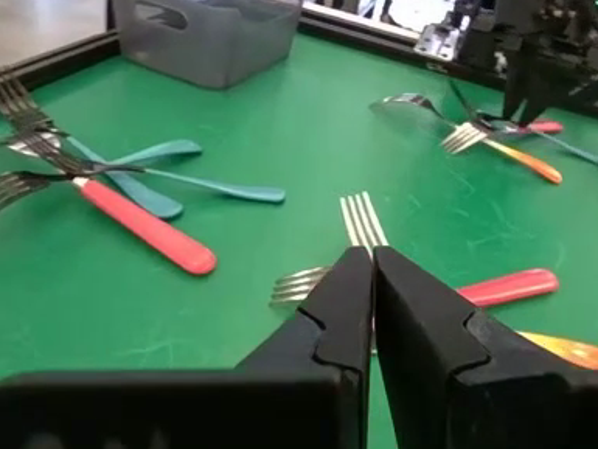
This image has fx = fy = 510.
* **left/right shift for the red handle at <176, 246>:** 9.5 cm left
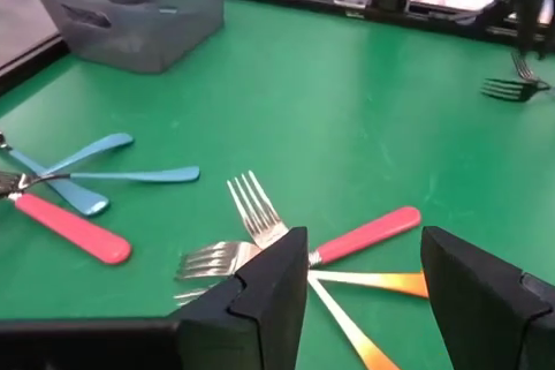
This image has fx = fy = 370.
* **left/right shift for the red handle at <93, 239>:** 18.0 cm left
